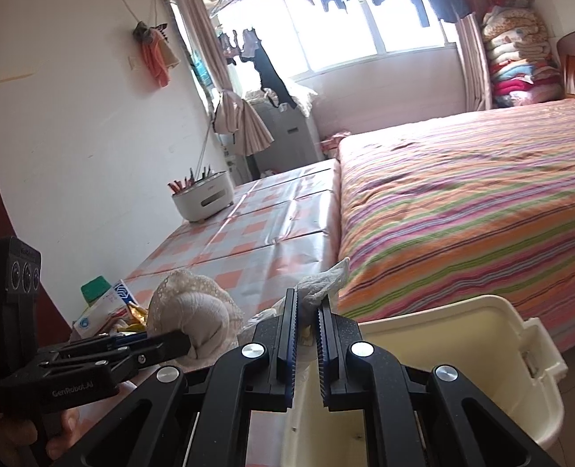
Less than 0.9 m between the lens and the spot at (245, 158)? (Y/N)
N

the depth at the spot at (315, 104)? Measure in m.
2.519

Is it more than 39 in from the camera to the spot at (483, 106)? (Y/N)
Y

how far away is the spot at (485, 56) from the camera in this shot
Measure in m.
1.654

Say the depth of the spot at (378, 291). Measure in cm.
33.5

